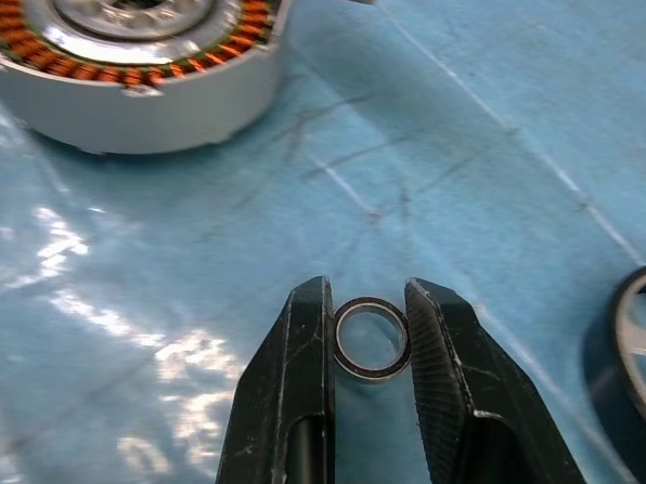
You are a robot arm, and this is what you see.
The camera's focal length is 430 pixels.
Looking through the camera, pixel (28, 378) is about 9.7 cm away.
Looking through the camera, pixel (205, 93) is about 11.6 cm away.
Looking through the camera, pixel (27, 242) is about 11.2 cm away.
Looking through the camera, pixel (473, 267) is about 12.6 cm away.
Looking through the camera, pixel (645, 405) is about 9.7 cm away.
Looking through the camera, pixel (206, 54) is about 11.8 cm away.
